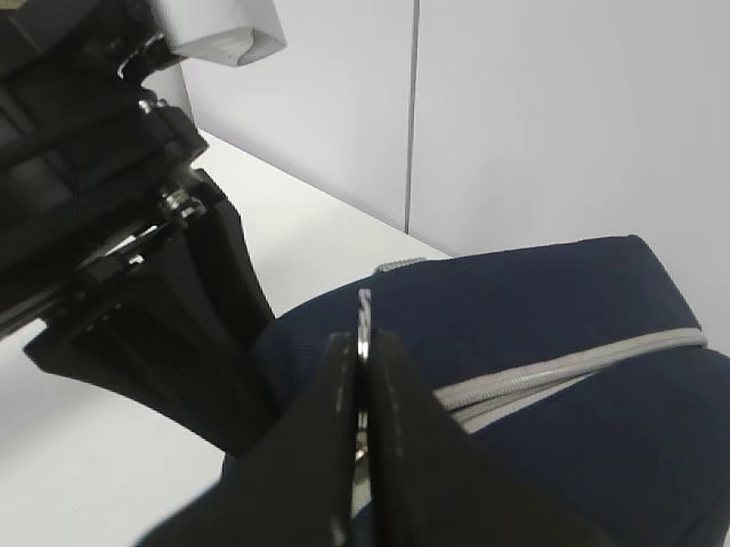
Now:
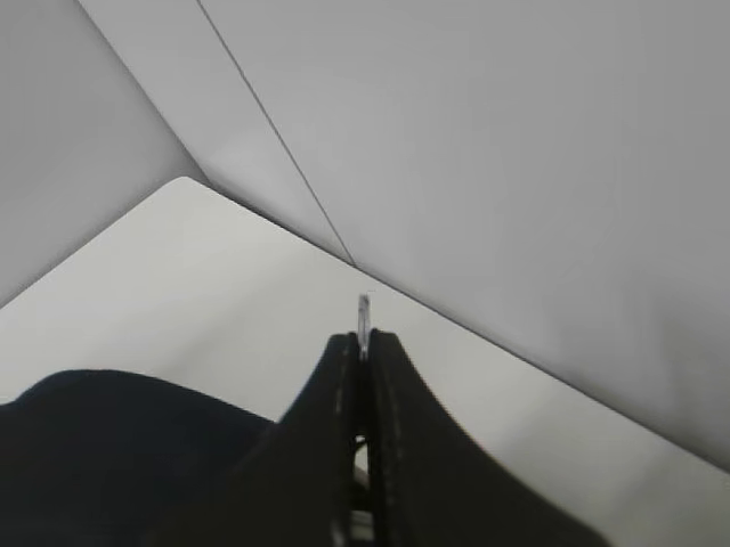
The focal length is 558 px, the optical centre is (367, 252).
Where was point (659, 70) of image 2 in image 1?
out of view
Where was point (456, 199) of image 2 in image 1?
[594, 210]
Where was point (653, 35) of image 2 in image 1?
out of view
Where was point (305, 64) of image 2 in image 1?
[514, 101]
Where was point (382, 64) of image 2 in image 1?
[600, 124]
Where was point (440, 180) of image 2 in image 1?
[589, 196]
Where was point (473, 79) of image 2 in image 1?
[673, 152]
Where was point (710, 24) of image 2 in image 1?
out of view
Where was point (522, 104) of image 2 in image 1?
[699, 173]
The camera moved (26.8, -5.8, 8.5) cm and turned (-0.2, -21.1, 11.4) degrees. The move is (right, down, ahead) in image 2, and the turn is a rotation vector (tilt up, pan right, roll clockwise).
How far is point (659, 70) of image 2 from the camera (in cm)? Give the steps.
In image 1: out of view, so can't triangulate
Depth by eye ≈ 13.6 cm
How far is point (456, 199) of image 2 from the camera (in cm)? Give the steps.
In image 1: (594, 210)
Lens distortion: small
With the camera's turn undone = (594, 210) rotated by (0.2, 21.1, -11.4) degrees = (872, 117)
Disparity in x = 872 − 456 = 416 px
Pixels from centre = 872 − 367 = 505 px
Depth = (focal length × move right − pixels from centre × move ahead) ÷ disparity = (558 × 26.8 − 505 × 8.5) ÷ 416 = (14954.4 − 4292.5) ÷ 416 = 10661.9 ÷ 416 = 25.6 cm
